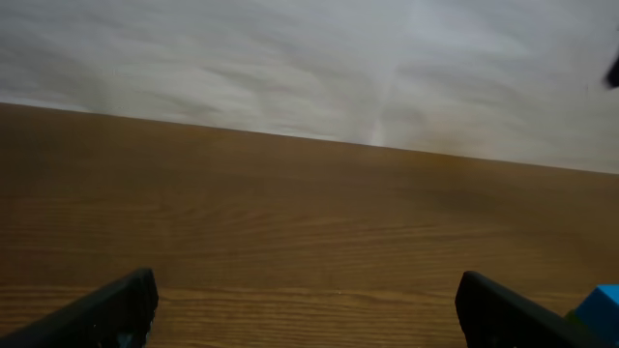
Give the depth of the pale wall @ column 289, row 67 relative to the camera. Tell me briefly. Maybe 58.0 cm.
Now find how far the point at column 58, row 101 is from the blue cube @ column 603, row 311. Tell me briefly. Estimated: 76.7 cm.
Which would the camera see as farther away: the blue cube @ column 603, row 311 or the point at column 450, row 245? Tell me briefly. the point at column 450, row 245
